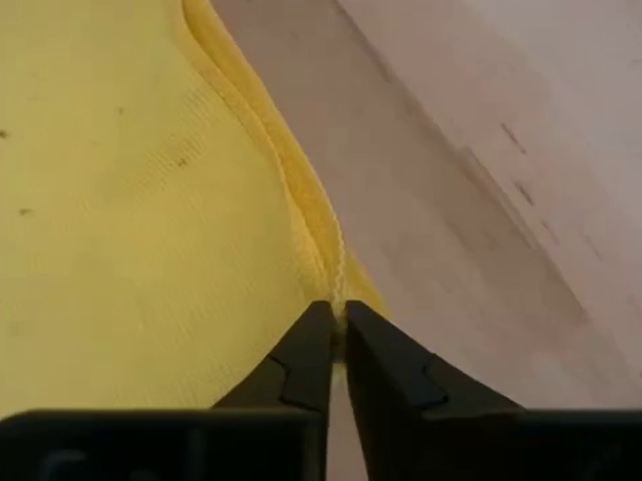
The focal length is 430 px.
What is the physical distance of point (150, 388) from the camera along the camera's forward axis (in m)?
0.132

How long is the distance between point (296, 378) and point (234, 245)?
8.1 centimetres

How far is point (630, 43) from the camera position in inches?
6.87

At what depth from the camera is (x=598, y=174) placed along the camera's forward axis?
160mm

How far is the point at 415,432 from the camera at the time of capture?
61 millimetres

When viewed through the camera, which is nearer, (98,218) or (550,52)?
(98,218)

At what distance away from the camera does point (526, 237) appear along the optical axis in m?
0.155

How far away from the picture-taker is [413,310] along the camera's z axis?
150mm

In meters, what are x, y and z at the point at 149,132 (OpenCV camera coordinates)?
(-0.060, -0.037, 0.148)

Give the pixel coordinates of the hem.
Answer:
[337, 310]

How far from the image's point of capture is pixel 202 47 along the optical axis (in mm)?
156

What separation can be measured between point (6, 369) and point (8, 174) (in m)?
0.066

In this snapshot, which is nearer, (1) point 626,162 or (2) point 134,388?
(2) point 134,388

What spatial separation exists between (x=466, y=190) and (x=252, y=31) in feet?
0.364

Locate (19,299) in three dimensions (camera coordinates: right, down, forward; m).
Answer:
(-0.099, 0.020, 0.138)

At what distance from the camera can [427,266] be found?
154 millimetres

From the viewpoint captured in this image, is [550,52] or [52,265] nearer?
[52,265]

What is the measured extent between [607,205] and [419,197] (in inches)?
2.61
